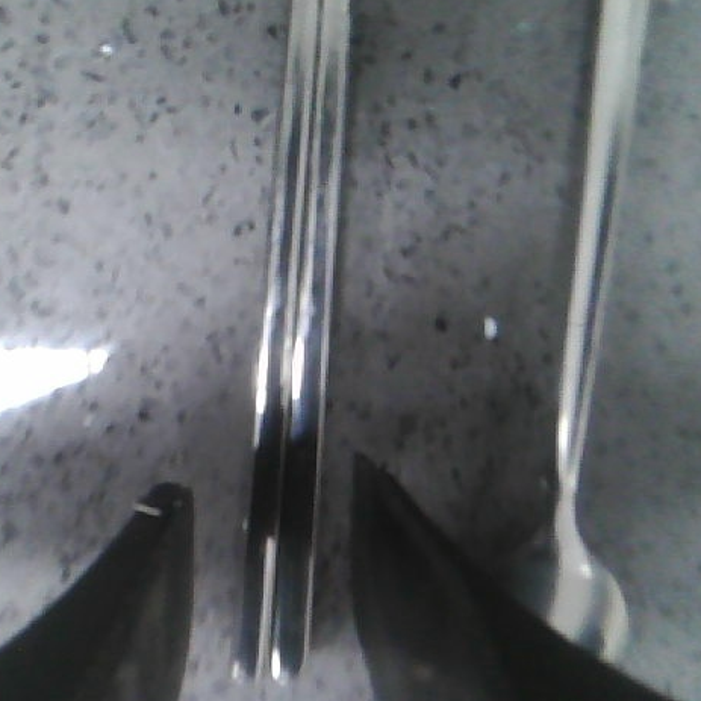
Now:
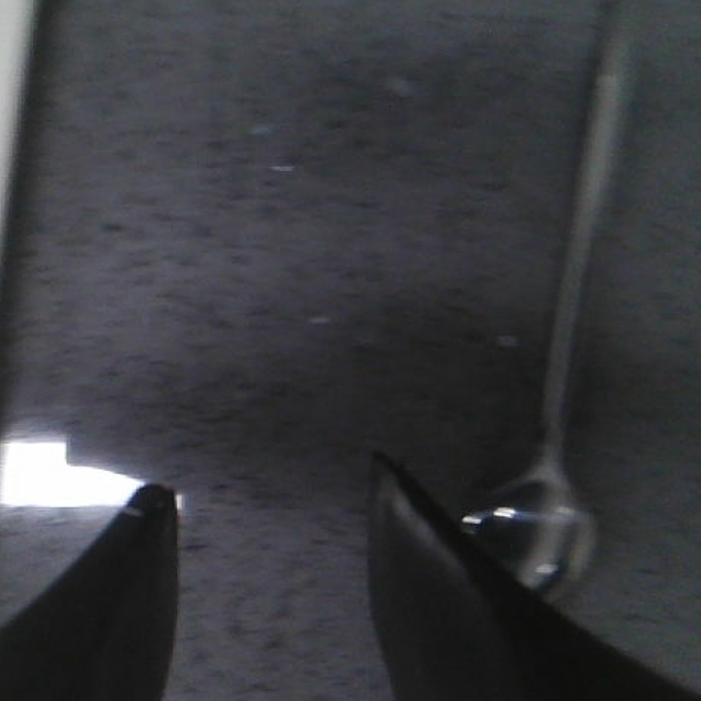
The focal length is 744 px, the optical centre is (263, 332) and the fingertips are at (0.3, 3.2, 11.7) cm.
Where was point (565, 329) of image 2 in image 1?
[582, 307]
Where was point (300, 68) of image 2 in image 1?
out of view
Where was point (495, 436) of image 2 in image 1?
[480, 474]
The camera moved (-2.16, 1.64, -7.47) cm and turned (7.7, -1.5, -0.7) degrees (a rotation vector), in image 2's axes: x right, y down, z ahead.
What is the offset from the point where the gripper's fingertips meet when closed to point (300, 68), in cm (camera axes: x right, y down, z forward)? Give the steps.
In image 1: out of view, so can't triangulate
Depth by eye ≈ 20.4 cm
Right of the camera = (x - centre x) * depth / focal length = (300 - 263) * 20.4 / 744 = 1.0 cm
Down from the camera = (y - centre y) * depth / focal length = (68 - 332) * 20.4 / 744 = -7.2 cm
Offset = (right, down, depth) - fingertips = (1.0, -7.2, 20.4) - (0.3, 3.2, 11.7) = (0.7, -10.4, 8.7) cm
Between the fingers? no
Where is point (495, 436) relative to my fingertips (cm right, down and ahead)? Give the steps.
In image 1: (480, 474)
Lens distortion: small
With the camera's turn undone = (480, 474) rotated by (-7.7, 1.5, 0.7) degrees = (507, 586)
Disparity in y = 586 - 436 = 150 px
Pixels from centre = 586 - 332 = 254 px
Depth = (focal length * move down - pixels from centre * move ahead) / disparity = (744 * 1.64 - 254 * (-7.47)) / 150 = (1220.16 - (-1897.38)) / 150 = 3117.54 / 150 = 20.8 cm
Right of the camera = (x - centre x) * depth / focal length = (495 - 263) * 20.8 / 744 = 6.5 cm
Down from the camera = (y - centre y) * depth / focal length = (436 - 332) * 20.8 / 744 = 2.9 cm
Offset = (right, down, depth) - fingertips = (6.5, 2.9, 20.8) - (0.3, 3.2, 11.7) = (6.2, -0.3, 9.1) cm
Between the fingers? no
